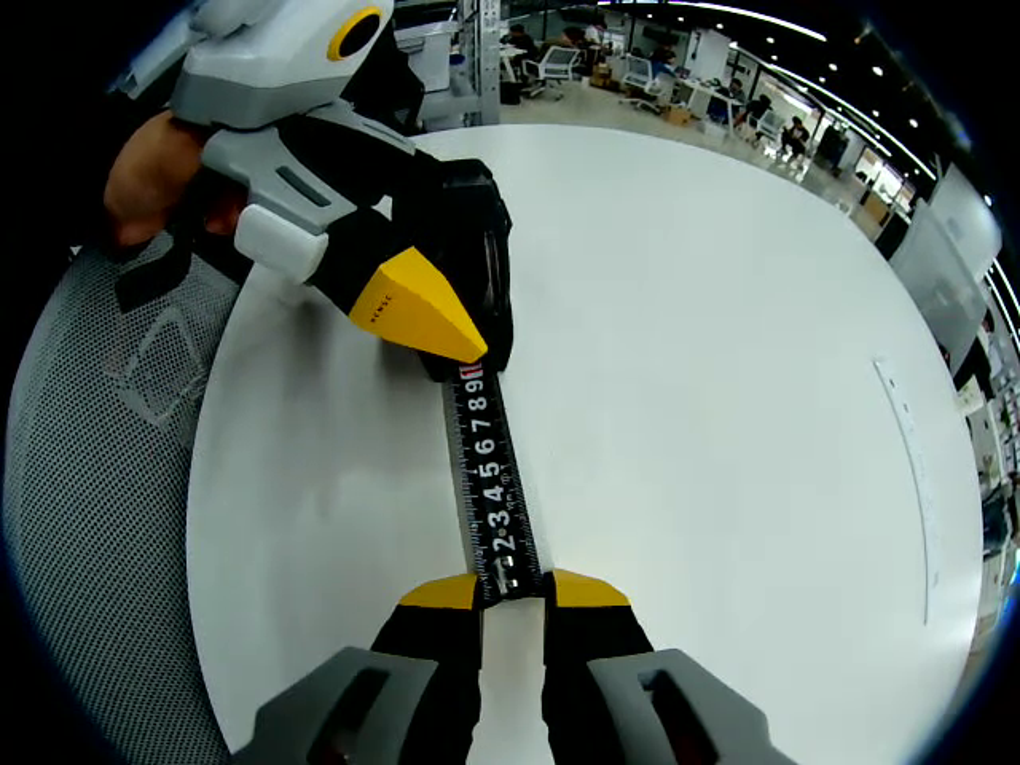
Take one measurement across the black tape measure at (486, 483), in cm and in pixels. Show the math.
Physical size ≈ 2.4 cm
Endpoints: (457, 490), (519, 476)
Size in the image = sqrt((519 - 457)^2 + (490 - 476)^2) = 64 px
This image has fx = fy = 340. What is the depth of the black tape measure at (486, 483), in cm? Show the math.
Distance from the camera = focal length * physical size / size in the image = 340 * 2.4 / 64 = 12.8 cm
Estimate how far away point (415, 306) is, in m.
0.11
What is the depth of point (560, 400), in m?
0.16
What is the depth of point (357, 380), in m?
0.17
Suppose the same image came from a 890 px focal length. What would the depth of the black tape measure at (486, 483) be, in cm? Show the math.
Distance from the camera = focal length * physical size / size in the image = 890 * 2.4 / 64 = 33.4 cm
